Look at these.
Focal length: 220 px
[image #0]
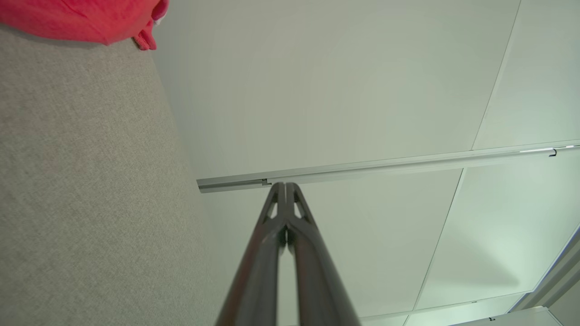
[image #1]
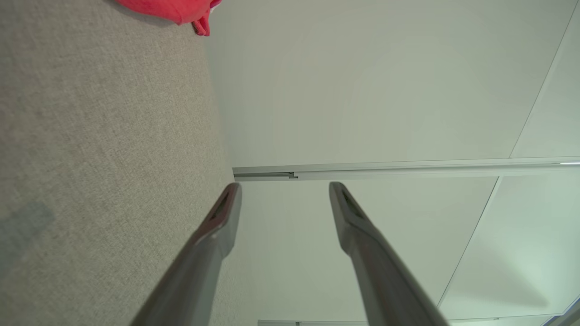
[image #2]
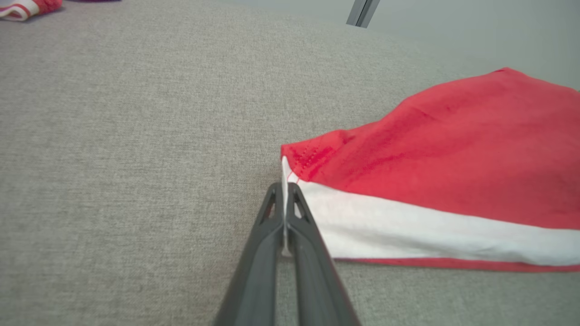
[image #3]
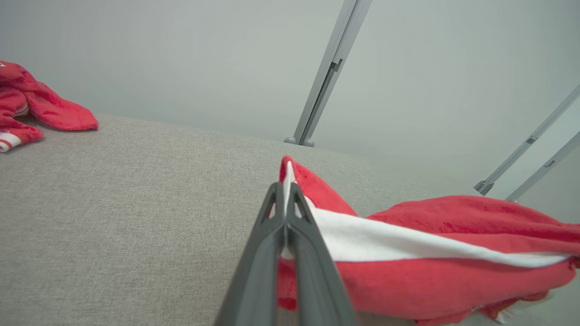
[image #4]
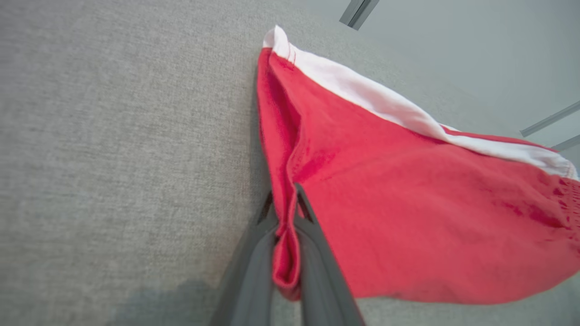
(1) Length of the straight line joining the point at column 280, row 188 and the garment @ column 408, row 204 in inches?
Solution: 3 in
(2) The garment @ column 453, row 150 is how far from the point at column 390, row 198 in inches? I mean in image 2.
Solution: 3 in
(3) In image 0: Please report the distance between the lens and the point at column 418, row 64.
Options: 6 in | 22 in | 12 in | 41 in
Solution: 22 in
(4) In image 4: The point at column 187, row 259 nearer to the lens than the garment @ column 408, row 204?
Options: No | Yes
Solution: Yes
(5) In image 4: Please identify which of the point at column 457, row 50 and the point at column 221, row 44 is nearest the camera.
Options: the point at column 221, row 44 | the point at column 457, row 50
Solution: the point at column 221, row 44
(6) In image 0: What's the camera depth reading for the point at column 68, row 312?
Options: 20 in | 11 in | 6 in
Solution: 6 in
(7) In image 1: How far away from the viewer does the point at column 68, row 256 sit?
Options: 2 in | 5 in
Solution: 5 in
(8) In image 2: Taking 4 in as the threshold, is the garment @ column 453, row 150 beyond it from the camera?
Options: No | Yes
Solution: Yes
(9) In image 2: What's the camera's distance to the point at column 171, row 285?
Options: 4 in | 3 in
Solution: 4 in
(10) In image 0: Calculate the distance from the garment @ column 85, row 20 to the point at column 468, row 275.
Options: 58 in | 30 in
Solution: 58 in
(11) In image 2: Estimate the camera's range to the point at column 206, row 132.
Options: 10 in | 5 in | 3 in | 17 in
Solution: 5 in
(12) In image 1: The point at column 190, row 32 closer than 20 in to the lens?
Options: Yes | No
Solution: Yes
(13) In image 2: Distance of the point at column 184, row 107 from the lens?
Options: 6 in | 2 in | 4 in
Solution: 6 in
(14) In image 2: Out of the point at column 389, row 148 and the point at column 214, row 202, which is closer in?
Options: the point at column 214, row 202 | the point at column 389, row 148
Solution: the point at column 214, row 202
